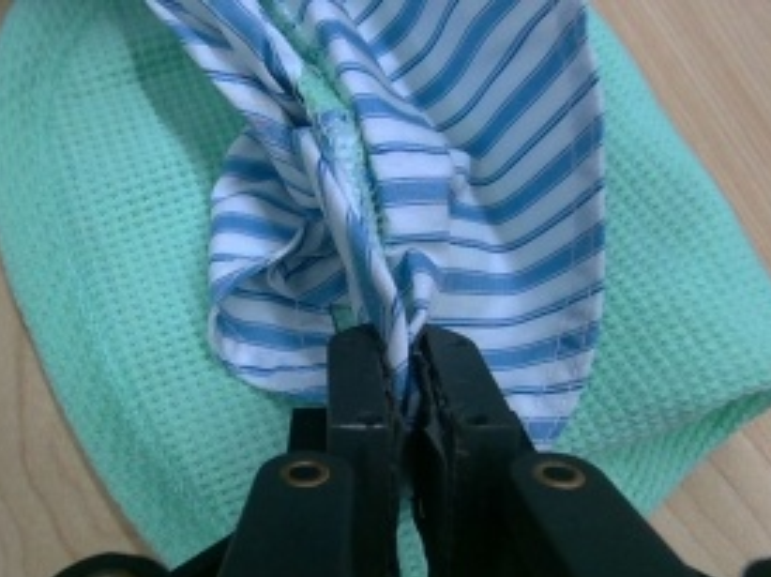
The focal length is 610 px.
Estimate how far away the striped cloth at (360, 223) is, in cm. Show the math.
Physical size: about 6.5 cm
Endpoints: (212, 223), (603, 223)
Apparent size = 603 - 212 = 391 px
Depth = focal length * physical size / apparent size = 610 * 6.5 / 391 = 10.1 cm
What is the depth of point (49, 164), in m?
0.121
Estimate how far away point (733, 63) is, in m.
0.185
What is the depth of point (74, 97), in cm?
12.7
